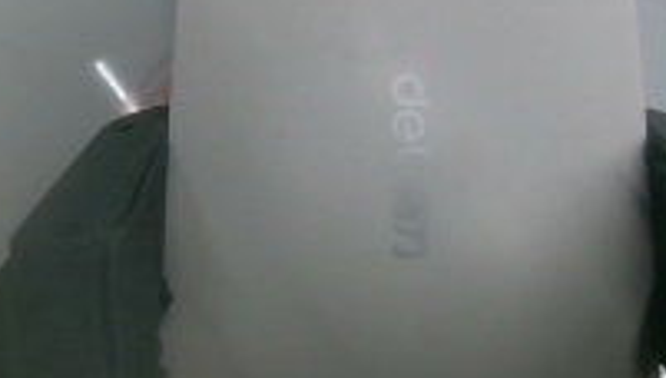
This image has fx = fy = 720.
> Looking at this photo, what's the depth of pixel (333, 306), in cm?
8.5cm
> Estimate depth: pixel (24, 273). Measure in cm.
6.9cm
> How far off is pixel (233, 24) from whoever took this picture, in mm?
89mm
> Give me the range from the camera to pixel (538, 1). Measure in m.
0.089m
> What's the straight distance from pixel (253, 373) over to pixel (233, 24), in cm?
4.2cm
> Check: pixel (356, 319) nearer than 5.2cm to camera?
no
